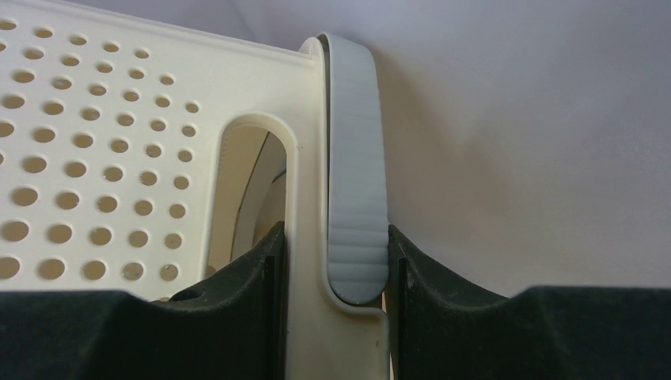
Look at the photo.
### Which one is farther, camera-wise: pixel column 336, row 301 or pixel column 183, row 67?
pixel column 183, row 67

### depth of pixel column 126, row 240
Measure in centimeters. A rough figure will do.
15 centimetres

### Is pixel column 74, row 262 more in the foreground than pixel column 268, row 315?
no

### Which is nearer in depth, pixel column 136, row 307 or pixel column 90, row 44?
pixel column 136, row 307

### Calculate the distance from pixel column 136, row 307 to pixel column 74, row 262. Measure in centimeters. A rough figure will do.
14 centimetres

